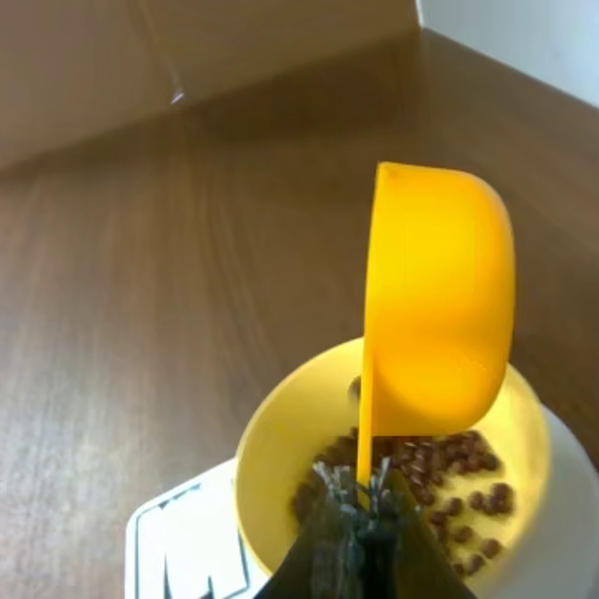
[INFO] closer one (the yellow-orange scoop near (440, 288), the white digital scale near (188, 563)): yellow-orange scoop
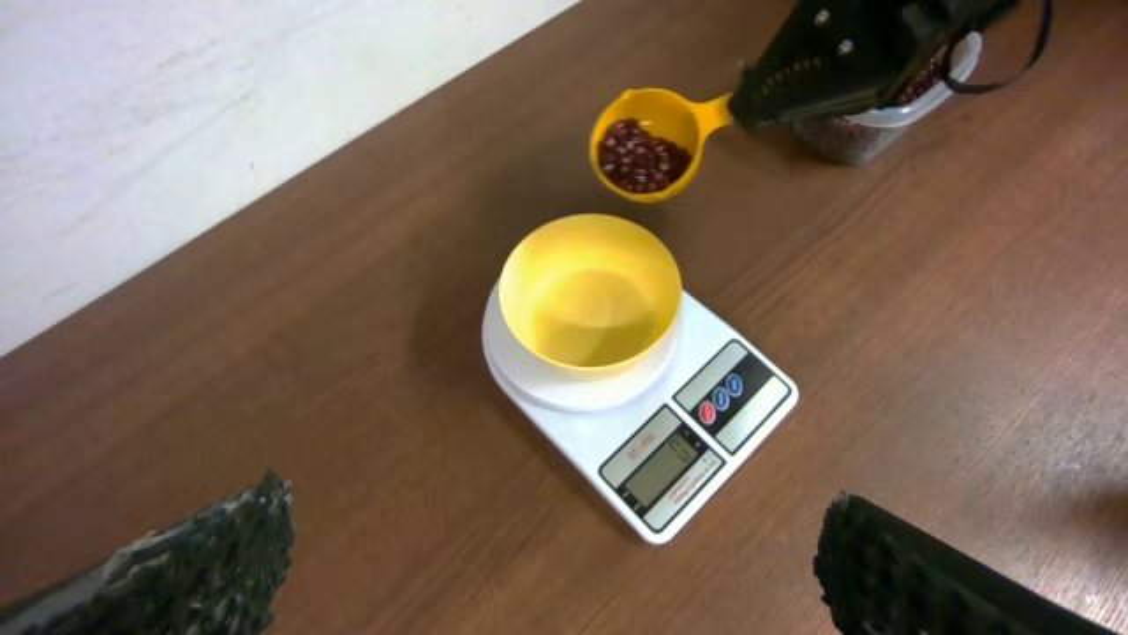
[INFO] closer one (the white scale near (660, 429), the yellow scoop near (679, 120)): yellow scoop
